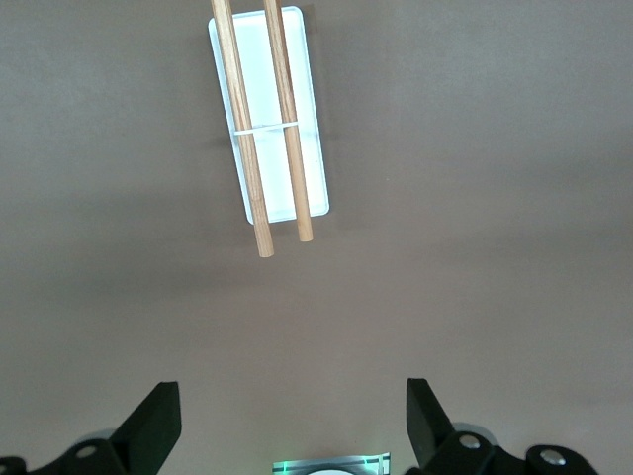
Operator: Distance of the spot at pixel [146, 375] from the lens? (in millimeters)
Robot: 558
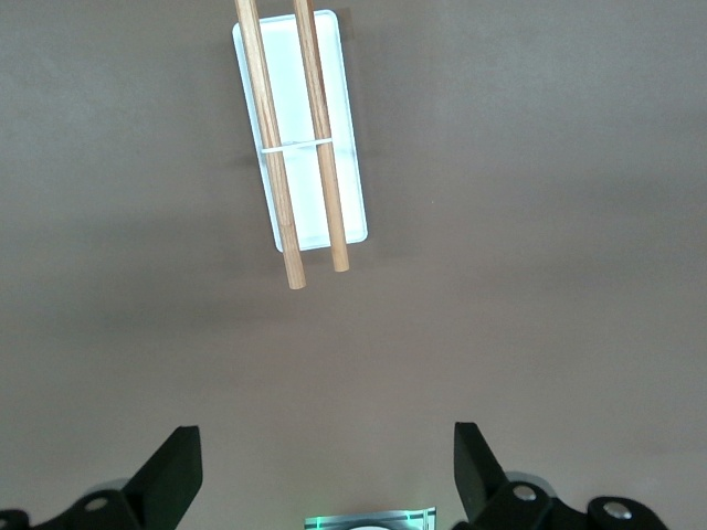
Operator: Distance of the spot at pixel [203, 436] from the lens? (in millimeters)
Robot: 568
